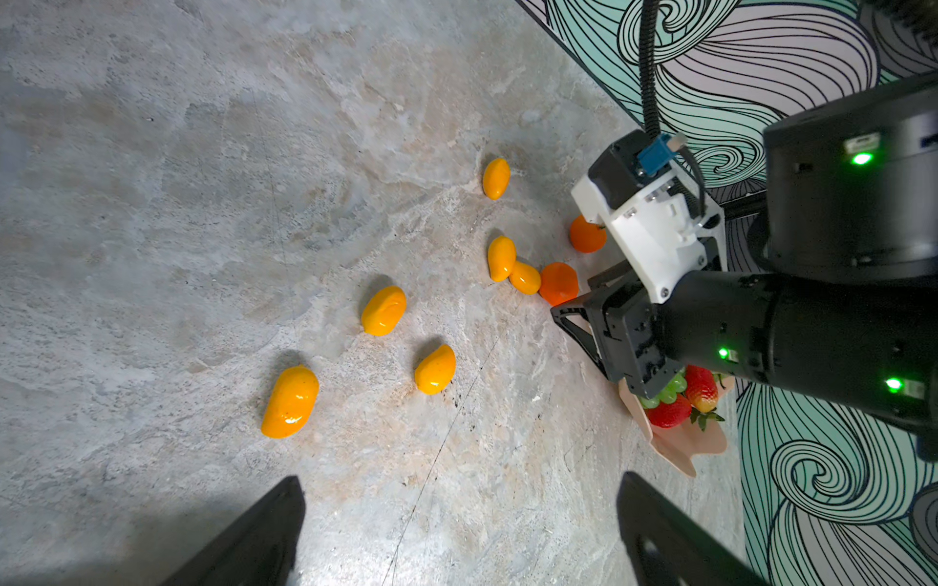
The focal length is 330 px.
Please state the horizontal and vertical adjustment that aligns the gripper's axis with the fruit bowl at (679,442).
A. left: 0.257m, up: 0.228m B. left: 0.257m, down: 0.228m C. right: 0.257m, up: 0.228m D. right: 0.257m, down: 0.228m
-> D
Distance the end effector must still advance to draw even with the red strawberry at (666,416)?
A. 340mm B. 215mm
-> B
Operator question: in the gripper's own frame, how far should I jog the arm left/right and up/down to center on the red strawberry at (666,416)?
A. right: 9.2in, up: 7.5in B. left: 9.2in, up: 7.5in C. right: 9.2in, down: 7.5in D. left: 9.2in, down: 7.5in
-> C
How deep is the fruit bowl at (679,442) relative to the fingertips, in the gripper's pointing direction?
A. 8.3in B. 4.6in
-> A
